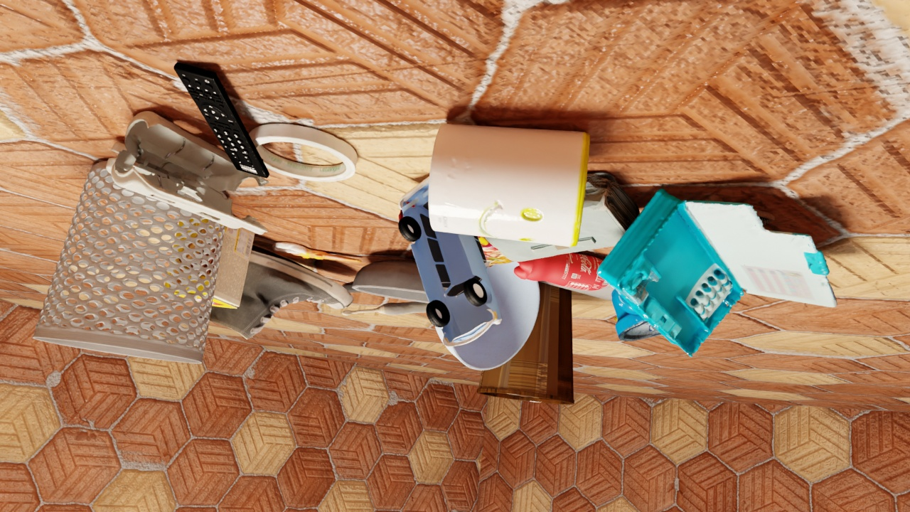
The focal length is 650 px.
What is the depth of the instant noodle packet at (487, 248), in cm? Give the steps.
Opposite edges: (399, 225), (511, 261)
Real span across the view ≈ 12.4 cm
Span in pixels = sqrt((511 - 399)^2 + (261 - 225)^2) = 118 px
Distance = focal length * real span / span in pixels = 650 * 12.4 / 118 = 68.3 cm
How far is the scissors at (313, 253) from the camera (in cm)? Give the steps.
Opposite edges: (274, 244), (360, 261)
Real span across the view ≈ 12.3 cm
Span in pixels = sqrt((360 - 274)^2 + (261 - 244)^2) = 88 px
Distance = focal length * real span / span in pixels = 650 * 12.3 / 88 = 90.9 cm
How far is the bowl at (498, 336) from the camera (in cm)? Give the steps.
Opposite edges: (536, 282), (464, 365)
Real span across the view ≈ 13.8 cm
Span in pixels = sqrt((536 - 464)^2 + (365 - 282)^2) = 110 px
Distance = focal length * real span / span in pixels = 650 * 13.8 / 110 = 81.5 cm
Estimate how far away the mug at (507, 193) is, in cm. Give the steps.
Opposite edges: (428, 183), (586, 183)
Real span across the view ≈ 11.5 cm
Span in pixels = 586 - 428 = 158 px
Distance = focal length * real span / span in pixels = 650 * 11.5 / 158 = 47.3 cm
